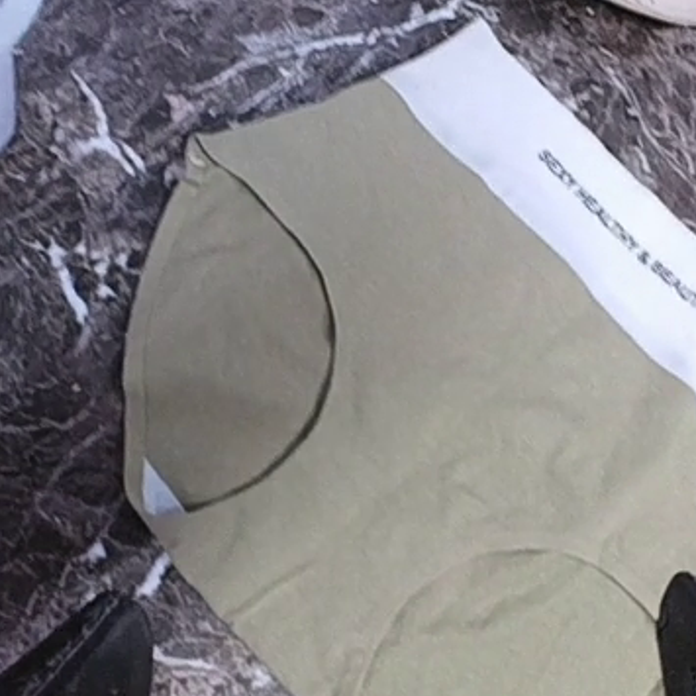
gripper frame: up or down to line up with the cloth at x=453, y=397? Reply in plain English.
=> Move down.
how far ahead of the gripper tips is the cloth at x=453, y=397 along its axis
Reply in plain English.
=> Around 173 millimetres to go.
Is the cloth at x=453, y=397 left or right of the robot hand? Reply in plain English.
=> That's right.
